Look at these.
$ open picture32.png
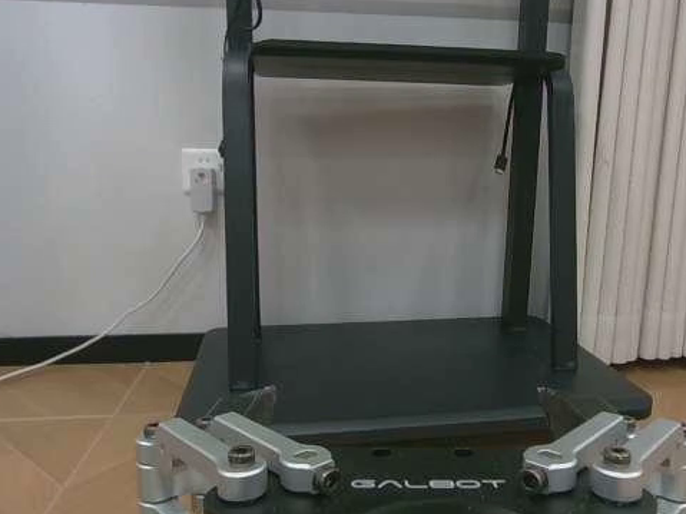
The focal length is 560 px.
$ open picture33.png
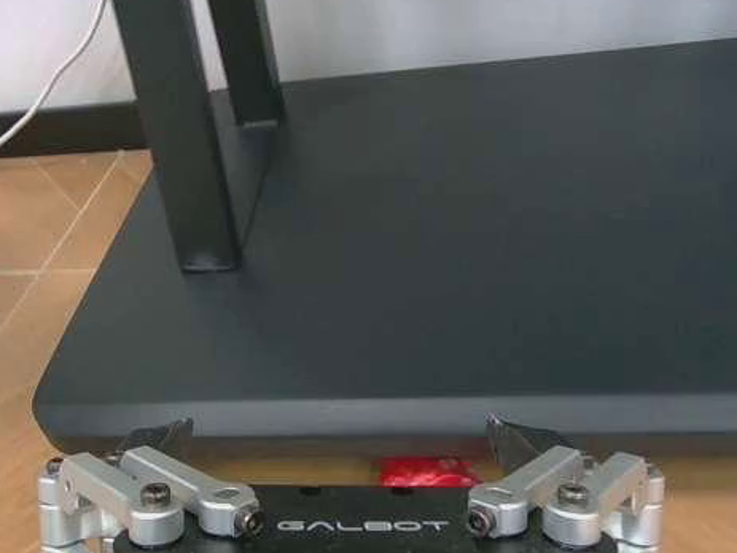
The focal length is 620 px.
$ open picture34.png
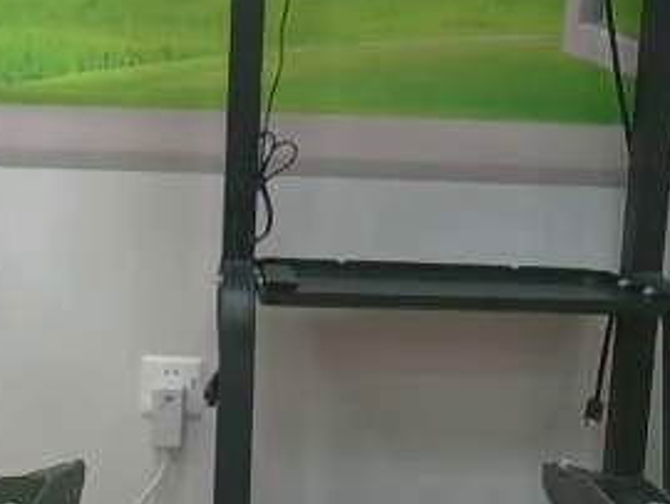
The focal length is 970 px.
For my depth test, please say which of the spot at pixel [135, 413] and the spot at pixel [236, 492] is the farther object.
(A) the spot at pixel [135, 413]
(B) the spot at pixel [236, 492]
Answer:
(A) the spot at pixel [135, 413]
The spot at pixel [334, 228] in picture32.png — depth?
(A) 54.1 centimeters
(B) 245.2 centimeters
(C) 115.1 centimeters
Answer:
(C) 115.1 centimeters
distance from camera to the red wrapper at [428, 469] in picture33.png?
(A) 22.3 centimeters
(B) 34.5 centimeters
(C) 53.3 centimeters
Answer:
(B) 34.5 centimeters
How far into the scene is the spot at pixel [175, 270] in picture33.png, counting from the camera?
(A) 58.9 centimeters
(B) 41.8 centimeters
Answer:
(B) 41.8 centimeters
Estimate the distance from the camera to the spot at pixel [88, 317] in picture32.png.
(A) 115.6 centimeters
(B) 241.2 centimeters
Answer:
(A) 115.6 centimeters
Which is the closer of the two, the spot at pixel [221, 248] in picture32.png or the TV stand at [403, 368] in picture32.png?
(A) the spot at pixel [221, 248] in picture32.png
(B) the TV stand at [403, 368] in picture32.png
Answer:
(B) the TV stand at [403, 368] in picture32.png
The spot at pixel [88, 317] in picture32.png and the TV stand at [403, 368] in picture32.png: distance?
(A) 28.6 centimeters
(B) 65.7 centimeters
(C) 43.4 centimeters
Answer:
(B) 65.7 centimeters
